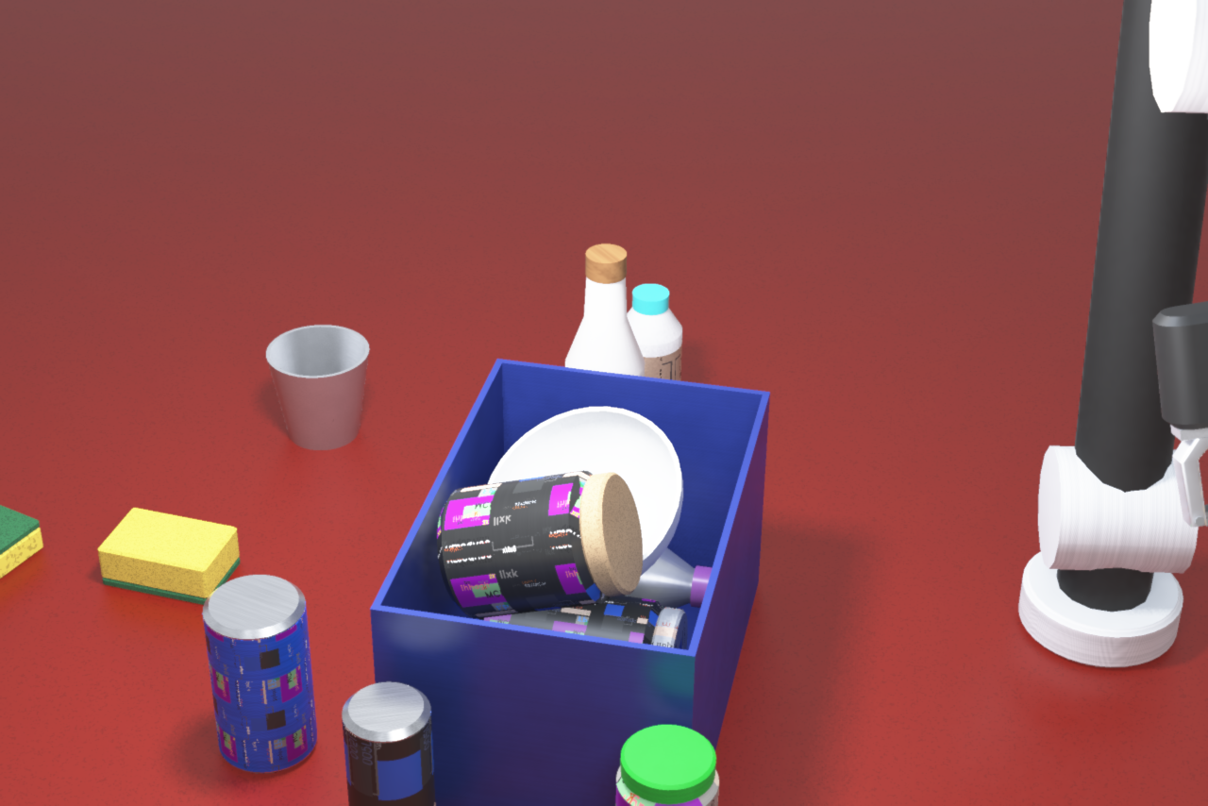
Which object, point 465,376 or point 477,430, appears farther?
point 465,376

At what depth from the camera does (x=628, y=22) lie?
248.1cm

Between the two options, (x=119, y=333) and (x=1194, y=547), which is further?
(x=119, y=333)

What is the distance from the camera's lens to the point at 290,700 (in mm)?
1340

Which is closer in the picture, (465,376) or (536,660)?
(536,660)

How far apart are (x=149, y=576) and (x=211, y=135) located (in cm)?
80.4

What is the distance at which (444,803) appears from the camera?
131.9 centimetres

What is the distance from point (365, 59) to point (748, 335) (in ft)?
2.432

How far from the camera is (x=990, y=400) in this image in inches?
69.59

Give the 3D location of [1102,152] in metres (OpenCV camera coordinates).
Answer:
(0.531, -0.267, 2.186)

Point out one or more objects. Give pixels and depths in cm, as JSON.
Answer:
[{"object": "sponge", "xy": [169, 556], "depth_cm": 151.3}, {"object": "can", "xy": [260, 673], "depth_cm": 131.7}]

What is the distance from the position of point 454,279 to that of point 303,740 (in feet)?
2.196

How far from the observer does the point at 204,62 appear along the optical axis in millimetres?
2367

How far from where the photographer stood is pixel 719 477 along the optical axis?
4.919ft

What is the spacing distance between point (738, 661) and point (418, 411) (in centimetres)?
41.3

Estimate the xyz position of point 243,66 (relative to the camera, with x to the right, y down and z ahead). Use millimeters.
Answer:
(-413, -386, 2359)

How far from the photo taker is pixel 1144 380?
138.7 centimetres

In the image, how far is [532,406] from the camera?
1502 millimetres
